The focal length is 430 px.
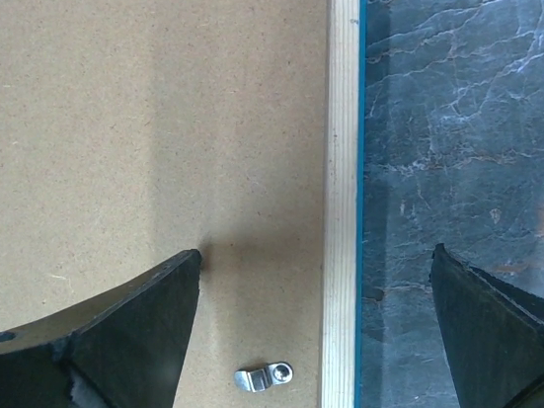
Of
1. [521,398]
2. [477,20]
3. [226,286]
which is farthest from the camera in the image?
[226,286]

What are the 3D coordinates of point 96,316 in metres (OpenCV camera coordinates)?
(-0.035, 0.023, 0.090)

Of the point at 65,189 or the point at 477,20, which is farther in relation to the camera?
the point at 65,189

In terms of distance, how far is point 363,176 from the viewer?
155 millimetres

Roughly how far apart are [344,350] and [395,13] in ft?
0.404

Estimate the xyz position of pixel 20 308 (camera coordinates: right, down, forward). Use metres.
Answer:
(-0.107, 0.045, 0.193)

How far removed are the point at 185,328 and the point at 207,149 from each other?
67mm

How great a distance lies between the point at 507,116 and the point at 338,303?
9.0 cm

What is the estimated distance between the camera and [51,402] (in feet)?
0.229

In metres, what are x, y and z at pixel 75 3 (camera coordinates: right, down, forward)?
(-0.076, -0.078, 0.176)

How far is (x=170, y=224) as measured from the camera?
17.2 cm

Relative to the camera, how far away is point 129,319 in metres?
0.097

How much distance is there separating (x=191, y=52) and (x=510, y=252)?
5.49 inches

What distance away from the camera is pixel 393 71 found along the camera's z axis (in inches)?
5.94

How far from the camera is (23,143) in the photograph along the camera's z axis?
0.188 meters

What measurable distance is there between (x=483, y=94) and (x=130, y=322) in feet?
0.430

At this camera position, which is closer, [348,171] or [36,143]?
[348,171]

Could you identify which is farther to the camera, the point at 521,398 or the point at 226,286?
the point at 226,286

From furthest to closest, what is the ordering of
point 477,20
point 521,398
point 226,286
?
point 226,286 > point 477,20 > point 521,398

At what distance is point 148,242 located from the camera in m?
0.175

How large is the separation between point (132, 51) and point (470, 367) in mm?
160

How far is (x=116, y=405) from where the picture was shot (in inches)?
3.57

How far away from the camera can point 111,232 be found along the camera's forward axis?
17.8cm
